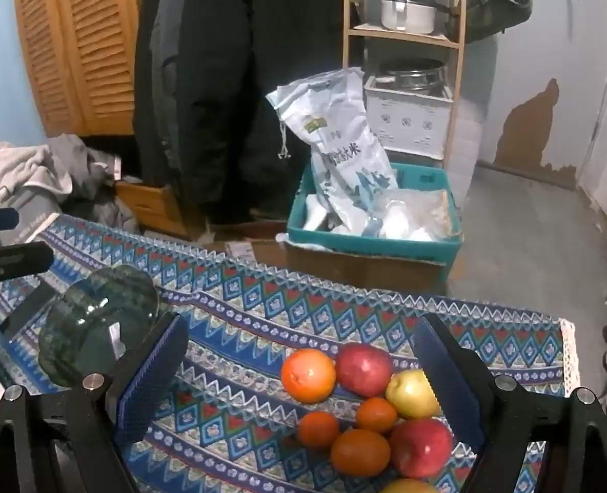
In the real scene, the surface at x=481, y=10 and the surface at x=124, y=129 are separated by 108 cm, point to point.
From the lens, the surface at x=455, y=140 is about 101 cm away.
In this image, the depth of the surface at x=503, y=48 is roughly 104 cm.
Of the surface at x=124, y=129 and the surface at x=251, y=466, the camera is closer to the surface at x=251, y=466.
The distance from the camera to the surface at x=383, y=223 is 63 cm.
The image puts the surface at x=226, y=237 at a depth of 98 cm.
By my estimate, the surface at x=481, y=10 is 52 cm from the camera.
